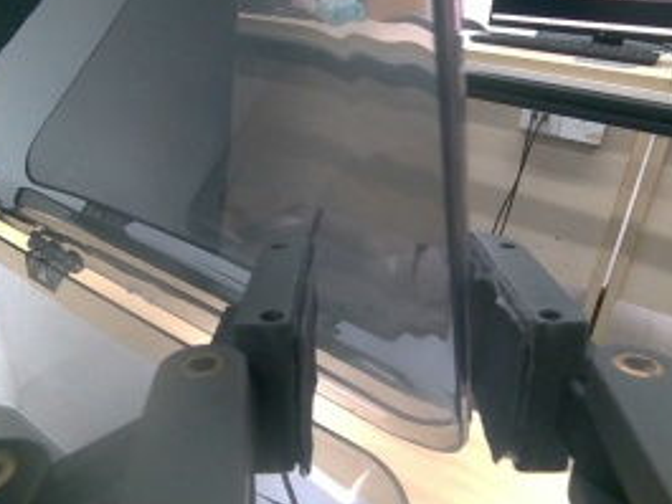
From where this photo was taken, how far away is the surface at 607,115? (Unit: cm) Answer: Roughly 79.9 cm.
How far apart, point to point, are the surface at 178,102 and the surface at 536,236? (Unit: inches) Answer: Roughly 49.5 in.
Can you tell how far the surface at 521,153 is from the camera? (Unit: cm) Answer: Roughly 121.3 cm.
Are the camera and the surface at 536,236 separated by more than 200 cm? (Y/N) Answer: N.
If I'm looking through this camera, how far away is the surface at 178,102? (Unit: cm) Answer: Roughly 12.5 cm.
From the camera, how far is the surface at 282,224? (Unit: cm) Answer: Roughly 11.8 cm.
